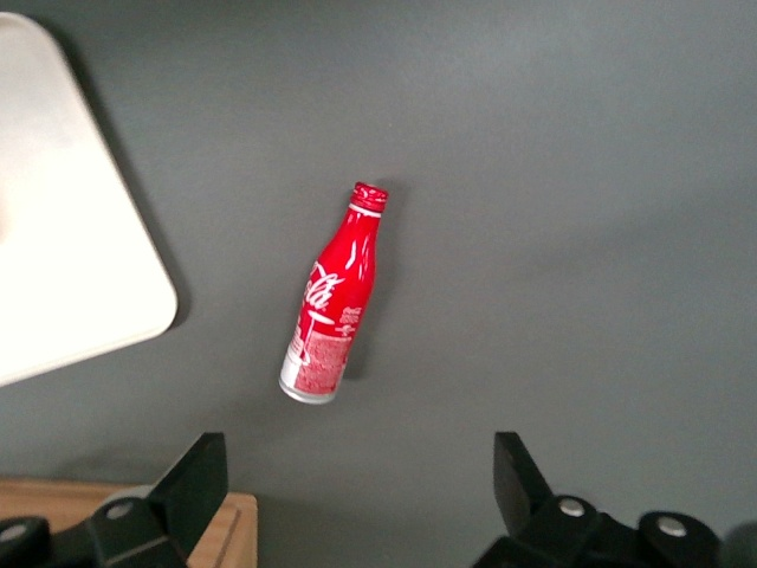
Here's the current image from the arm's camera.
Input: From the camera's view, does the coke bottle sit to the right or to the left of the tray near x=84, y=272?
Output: right
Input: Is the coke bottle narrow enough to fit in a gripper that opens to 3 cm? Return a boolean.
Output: false
